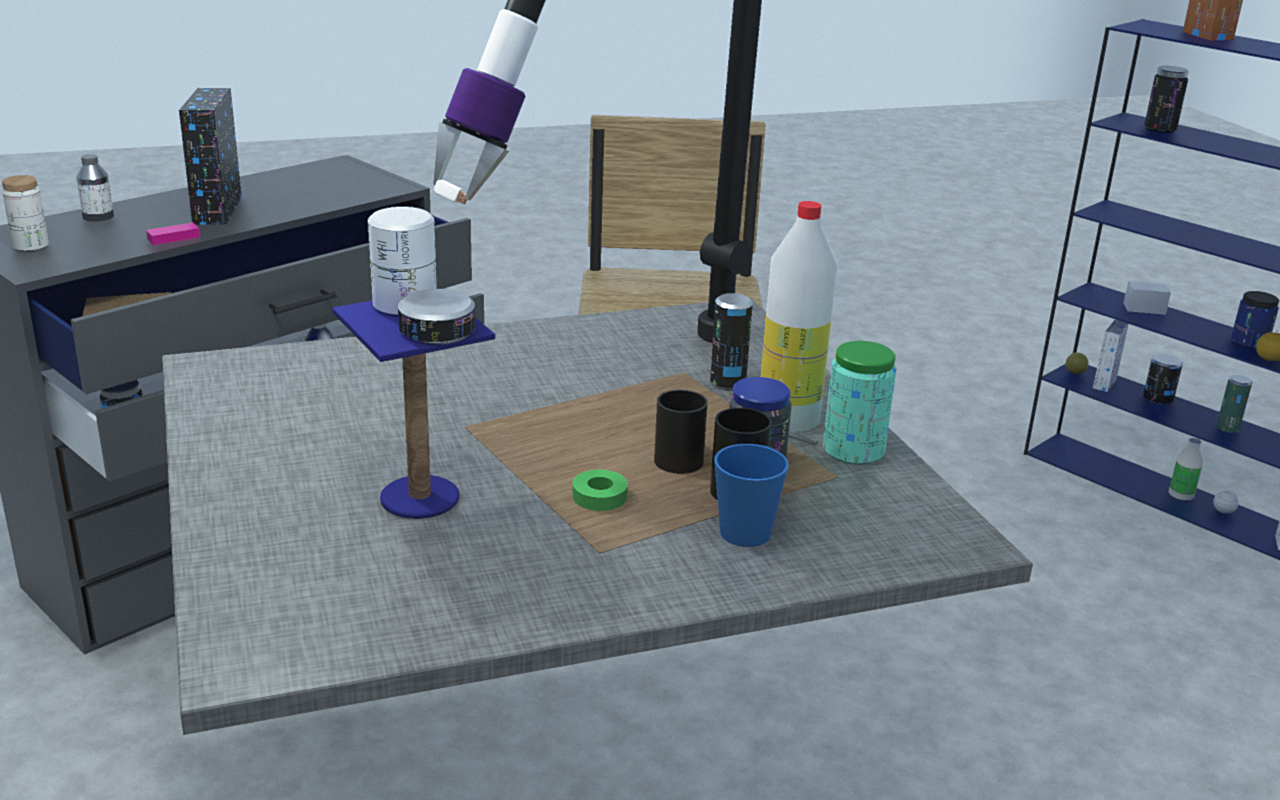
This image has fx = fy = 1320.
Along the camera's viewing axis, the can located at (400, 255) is 4.9 ft out.
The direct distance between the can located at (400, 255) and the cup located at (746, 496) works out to 1.6 ft.
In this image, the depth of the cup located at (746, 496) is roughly 5.0 ft.
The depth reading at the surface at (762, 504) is 5.0 ft.
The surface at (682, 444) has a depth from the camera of 5.5 ft.
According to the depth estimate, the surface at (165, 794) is 7.5 ft from the camera.
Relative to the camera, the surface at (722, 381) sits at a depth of 6.3 ft.
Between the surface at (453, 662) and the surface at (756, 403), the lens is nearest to the surface at (453, 662).
